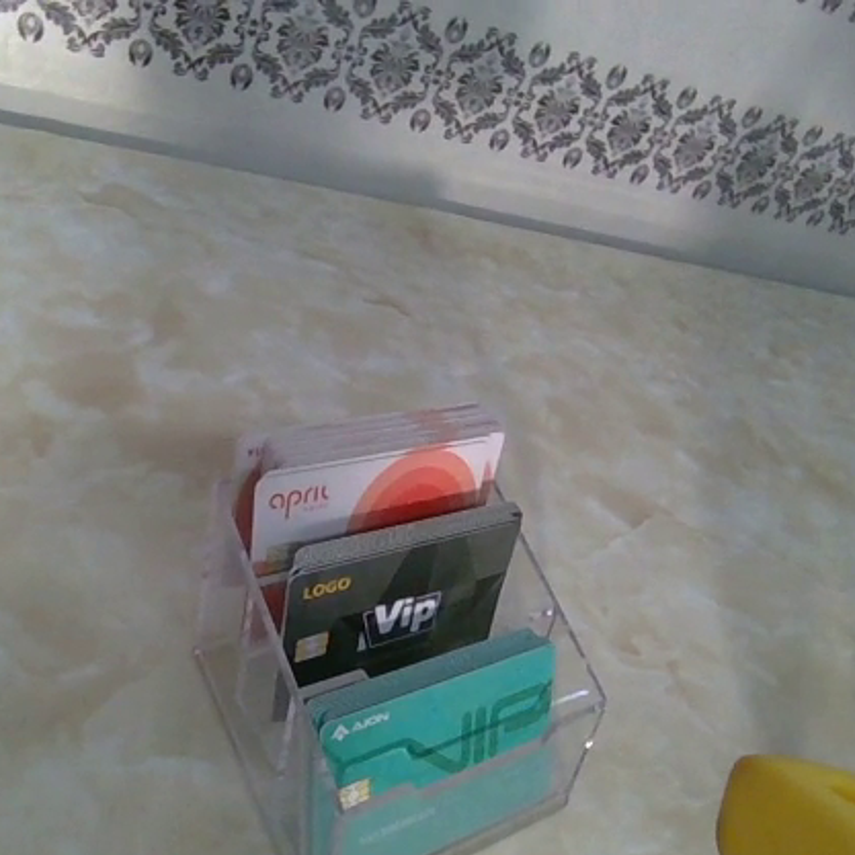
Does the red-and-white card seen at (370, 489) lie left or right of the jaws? right
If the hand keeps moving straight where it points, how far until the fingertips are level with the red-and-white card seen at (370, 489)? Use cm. approx. 15.2 centimeters
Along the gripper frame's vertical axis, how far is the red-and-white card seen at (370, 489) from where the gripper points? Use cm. 3.3 centimeters down
